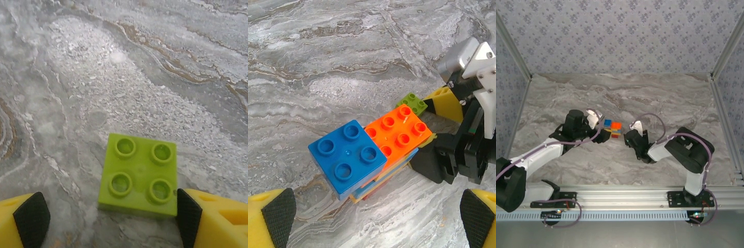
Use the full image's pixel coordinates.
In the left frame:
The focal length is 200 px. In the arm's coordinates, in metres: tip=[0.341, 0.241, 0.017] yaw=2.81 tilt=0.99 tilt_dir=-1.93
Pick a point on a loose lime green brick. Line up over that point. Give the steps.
Loose lime green brick: at (141, 175)
Going straight down, the gripper lands at: (107, 200)
Gap right in the picture ≈ 0.014 m
Gap up in the picture ≈ 0.007 m
Picture right, in the arm's axes = (cos(yaw), sin(yaw)) = (cos(2.81), sin(2.81)) = (-0.946, 0.326)
Picture up, in the arm's axes = (-sin(yaw), cos(yaw)) = (-0.326, -0.946)
Move = gap right × picture right + gap up × picture up = 0.014 × (-0.946, 0.326) + 0.007 × (-0.326, -0.946) = (-0.016, -0.002) m
New position = tip + move = (0.341, 0.241) + (-0.016, -0.002) = (0.325, 0.239) m
Length of the move = √((-0.016)² + (-0.002)²) = 0.016 m
Lined up before the move (within 0.02 m)? 0.016 < 0.02, so yes
